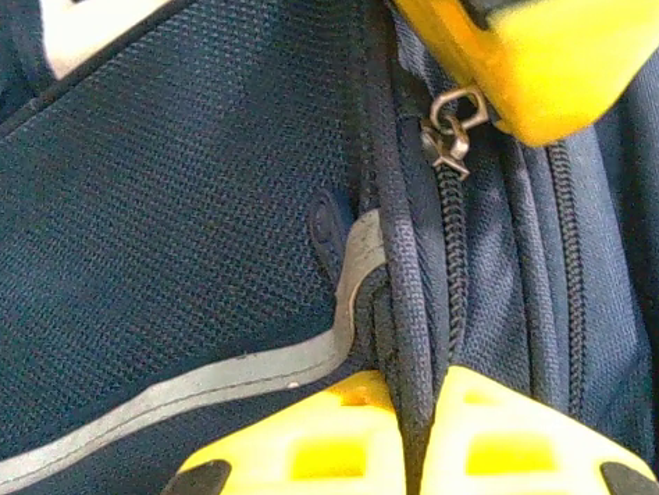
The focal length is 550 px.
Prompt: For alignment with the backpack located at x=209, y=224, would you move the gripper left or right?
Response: left

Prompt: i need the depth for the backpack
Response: It's 12.8cm away.

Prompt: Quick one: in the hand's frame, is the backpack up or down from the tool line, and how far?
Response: Jog 1.1cm up.

